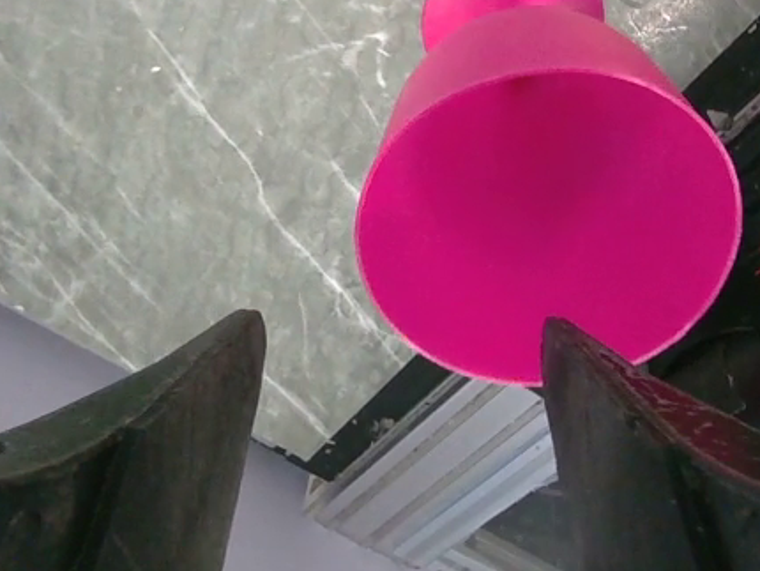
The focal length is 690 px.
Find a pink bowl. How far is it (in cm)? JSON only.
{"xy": [623, 216], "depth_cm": 18.9}
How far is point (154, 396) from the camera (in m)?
0.10
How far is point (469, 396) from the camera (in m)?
0.40
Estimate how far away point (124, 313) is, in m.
0.40
